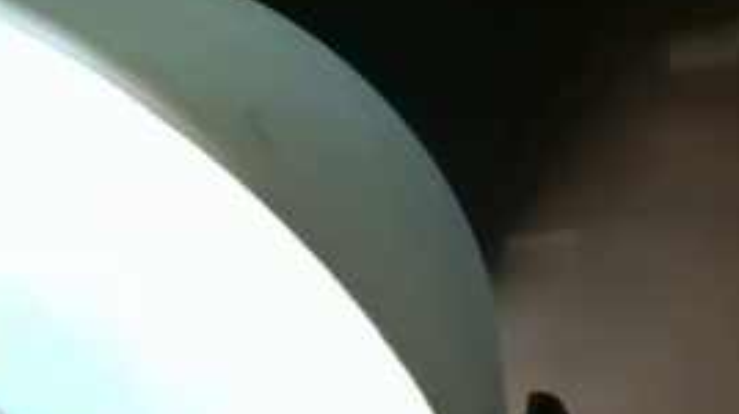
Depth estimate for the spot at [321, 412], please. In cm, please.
It's roughly 13.5 cm from the lens.
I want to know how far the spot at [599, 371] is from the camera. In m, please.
Estimated at 0.149 m.
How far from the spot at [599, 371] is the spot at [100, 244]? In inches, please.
Best guess: 3.2 in.
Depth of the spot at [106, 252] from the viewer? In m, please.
Looks like 0.135 m.
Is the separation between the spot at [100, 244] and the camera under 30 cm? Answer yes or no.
Yes.
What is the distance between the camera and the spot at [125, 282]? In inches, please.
It's 5.4 in away.
